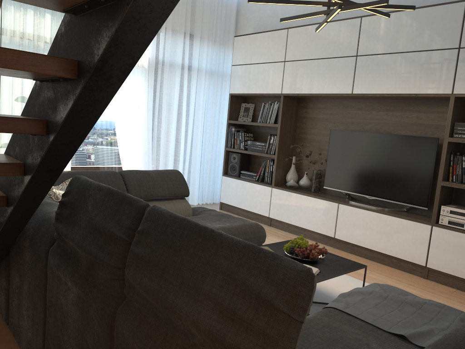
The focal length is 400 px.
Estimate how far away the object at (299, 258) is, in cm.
295.9
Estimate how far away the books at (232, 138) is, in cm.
583.5
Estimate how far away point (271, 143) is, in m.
5.28
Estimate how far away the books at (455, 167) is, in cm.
370.4
